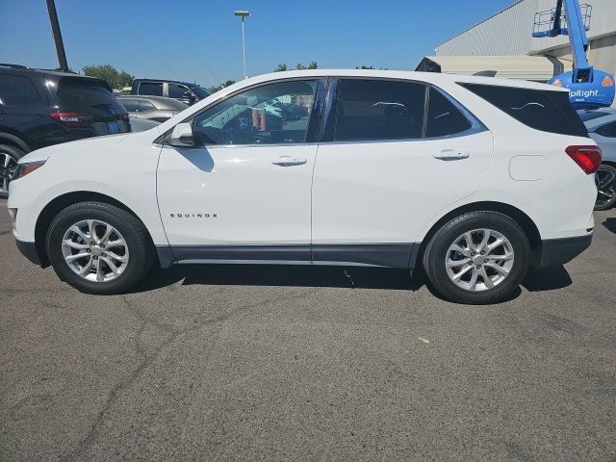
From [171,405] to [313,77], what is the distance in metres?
2.44

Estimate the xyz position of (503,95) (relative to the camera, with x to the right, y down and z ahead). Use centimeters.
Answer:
(147, -102, 314)

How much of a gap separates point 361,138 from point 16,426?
267cm

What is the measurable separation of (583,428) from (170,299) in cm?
282

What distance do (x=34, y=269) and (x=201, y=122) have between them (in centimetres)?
227

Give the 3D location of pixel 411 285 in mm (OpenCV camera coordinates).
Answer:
(916, 481, 3695)

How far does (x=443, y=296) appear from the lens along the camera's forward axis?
345 centimetres

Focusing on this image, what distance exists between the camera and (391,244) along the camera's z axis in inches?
126

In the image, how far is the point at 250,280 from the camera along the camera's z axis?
3.75 m

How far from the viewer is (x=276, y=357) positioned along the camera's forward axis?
8.65 feet

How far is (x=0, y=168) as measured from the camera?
607cm

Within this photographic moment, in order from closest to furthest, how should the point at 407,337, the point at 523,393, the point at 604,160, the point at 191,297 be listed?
1. the point at 523,393
2. the point at 407,337
3. the point at 191,297
4. the point at 604,160

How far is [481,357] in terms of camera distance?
266 cm

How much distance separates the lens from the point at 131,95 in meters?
10.7

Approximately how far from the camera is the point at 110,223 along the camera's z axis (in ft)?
10.6

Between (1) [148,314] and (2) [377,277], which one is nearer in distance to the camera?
(1) [148,314]

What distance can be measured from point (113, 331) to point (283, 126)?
191cm

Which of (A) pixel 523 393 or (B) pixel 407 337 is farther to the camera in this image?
(B) pixel 407 337

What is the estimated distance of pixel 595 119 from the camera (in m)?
6.51

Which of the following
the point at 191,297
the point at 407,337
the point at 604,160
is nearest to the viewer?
the point at 407,337

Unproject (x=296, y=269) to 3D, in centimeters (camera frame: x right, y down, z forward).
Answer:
(-11, 37, 400)

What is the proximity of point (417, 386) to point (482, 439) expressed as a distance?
45 centimetres
